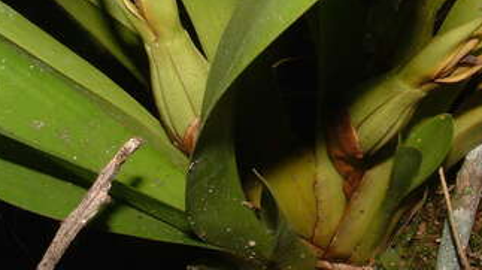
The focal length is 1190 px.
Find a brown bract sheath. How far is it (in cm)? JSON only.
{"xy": [345, 151], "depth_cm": 36.0}
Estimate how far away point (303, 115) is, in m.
0.441
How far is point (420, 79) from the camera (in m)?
0.334
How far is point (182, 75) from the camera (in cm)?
33.5
